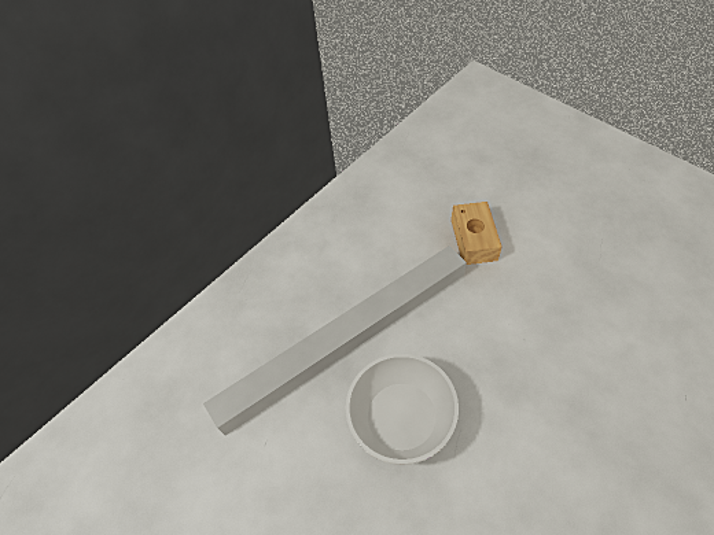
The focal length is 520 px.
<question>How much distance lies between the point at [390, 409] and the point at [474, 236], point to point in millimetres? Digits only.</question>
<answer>198</answer>
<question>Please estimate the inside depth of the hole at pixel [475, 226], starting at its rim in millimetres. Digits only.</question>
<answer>14</answer>
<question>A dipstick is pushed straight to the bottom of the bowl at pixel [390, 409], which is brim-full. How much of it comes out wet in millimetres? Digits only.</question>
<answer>28</answer>
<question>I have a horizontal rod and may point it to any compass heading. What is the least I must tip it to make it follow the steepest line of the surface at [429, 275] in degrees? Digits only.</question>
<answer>1</answer>
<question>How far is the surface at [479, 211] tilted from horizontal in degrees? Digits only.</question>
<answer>1</answer>
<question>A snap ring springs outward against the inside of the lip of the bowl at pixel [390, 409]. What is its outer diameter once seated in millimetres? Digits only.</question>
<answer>88</answer>
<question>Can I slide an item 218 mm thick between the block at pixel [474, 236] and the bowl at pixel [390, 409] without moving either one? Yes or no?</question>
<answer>no</answer>
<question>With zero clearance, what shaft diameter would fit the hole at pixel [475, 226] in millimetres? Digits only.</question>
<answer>19</answer>
